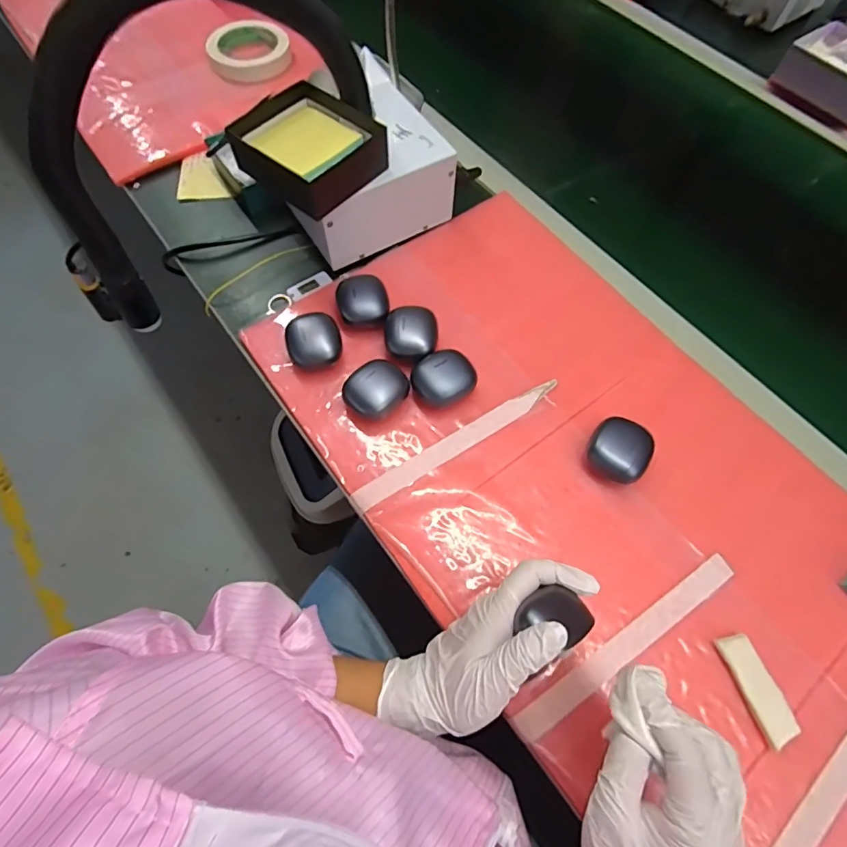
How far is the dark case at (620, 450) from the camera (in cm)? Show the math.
Opposite edges: (631, 420), (607, 480)
Physical size ~ 5.6 cm
Size in pixels = sqrt((631 - 607)**2 + (480 - 420)**2) = 65 px
Focal length ~ 490 px
Distance from the camera = focal length * physical size / size in pixels = 490 * 5.6 / 65 = 42.2 cm
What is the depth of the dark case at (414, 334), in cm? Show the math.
Opposite edges: (411, 305), (410, 362)
Physical size ~ 5.4 cm
Size in pixels = sqrt((411 - 410)**2 + (362 - 305)**2) = 57 px
Distance from the camera = focal length * physical size / size in pixels = 490 * 5.4 / 57 = 46.4 cm
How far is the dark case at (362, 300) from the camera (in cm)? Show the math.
Opposite edges: (335, 300), (389, 300)
Physical size ~ 5.3 cm
Size in pixels = 389 - 335 = 54 px
Distance from the camera = focal length * physical size / size in pixels = 490 * 5.3 / 54 = 48.1 cm
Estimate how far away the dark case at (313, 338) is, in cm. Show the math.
Opposite edges: (313, 312), (313, 370)
Physical size ~ 5.6 cm
Size in pixels = 370 - 312 = 58 px
Distance from the camera = focal length * physical size / size in pixels = 490 * 5.6 / 58 = 47.3 cm
